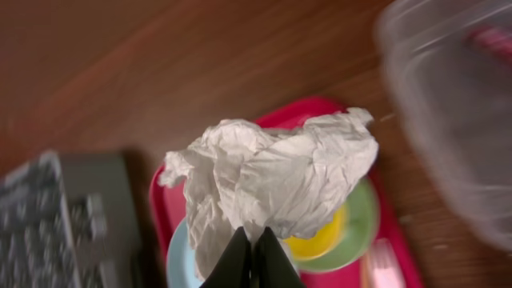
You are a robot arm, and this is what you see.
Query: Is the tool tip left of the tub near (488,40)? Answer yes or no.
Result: Yes.
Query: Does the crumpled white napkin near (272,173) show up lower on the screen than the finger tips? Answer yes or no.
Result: No.
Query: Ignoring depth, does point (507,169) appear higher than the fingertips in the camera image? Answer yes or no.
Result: Yes.
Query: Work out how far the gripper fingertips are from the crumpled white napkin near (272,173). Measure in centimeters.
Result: Approx. 3 centimeters.
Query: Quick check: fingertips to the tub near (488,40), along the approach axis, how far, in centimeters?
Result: Approx. 19 centimeters.
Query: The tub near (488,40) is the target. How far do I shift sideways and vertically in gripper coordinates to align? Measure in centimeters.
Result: Right: 22 centimeters, up: 6 centimeters.
